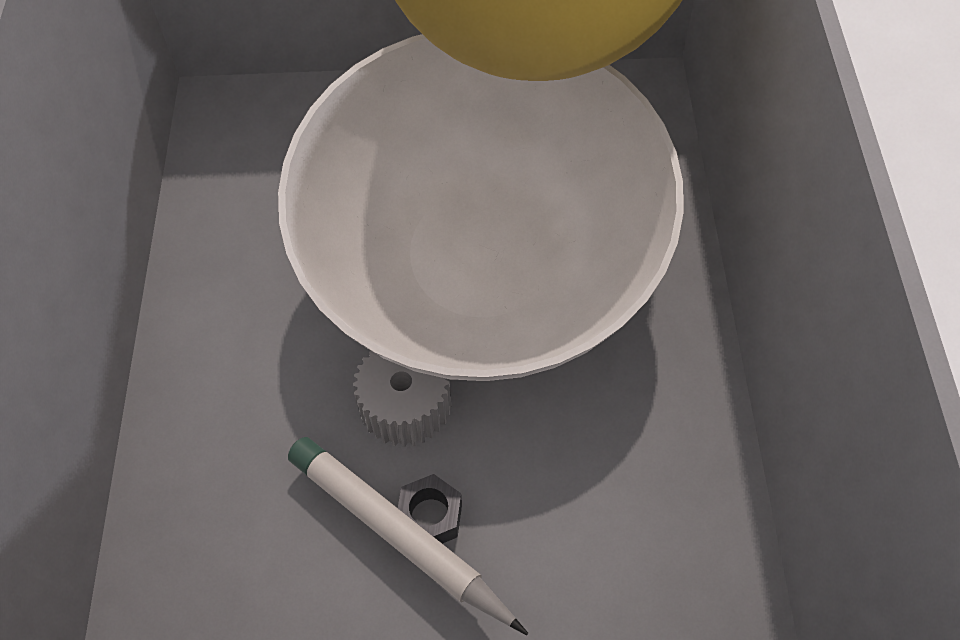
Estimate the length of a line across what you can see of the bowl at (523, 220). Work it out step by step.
Actual size ≈ 16.9 cm
Edge pixels: (280, 180), (675, 246)
Size in pixels = √((675 - 280)² + (246 - 180)²) = 400 px
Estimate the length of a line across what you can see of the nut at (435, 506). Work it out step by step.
Actual size ≈ 2.7 cm
Edge pixels: (408, 484), (458, 524)
Size in pixels = √((458 - 408)² + (524 - 484)²) = 64 px
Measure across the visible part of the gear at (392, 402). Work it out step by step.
Actual size ≈ 4.5 cm
Edge pixels: (354, 388), (446, 422)
Size in pixels = √((446 - 354)² + (422 - 388)²) = 98 px
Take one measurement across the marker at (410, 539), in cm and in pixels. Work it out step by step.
Actual size ≈ 12.6 cm
Edge pixels: (292, 445), (527, 633)
Size in pixels = √((527 - 292)² + (633 - 445)²) = 301 px
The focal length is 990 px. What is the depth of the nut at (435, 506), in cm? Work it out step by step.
Depth = focal length · actual size / size in pixels = 990 · 2.7 / 64 = 41.8 cm
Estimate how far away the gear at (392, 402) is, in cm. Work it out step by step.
Depth = focal length · actual size / size in pixels = 990 · 4.5 / 98 = 45.5 cm
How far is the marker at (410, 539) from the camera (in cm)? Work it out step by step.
Depth = focal length · actual size / size in pixels = 990 · 12.6 / 301 = 41.4 cm
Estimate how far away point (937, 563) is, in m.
0.270
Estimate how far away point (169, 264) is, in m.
0.497
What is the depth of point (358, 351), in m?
0.469
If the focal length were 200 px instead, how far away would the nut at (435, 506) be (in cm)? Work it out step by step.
Depth = focal length · actual size / size in pixels = 200 · 2.7 / 64 = 8.4 cm
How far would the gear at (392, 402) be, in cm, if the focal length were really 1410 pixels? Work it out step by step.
Depth = focal length · actual size / size in pixels = 1410 · 4.5 / 98 = 64.7 cm
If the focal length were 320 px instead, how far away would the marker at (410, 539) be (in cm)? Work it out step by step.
Depth = focal length · actual size / size in pixels = 320 · 12.6 / 301 = 13.4 cm
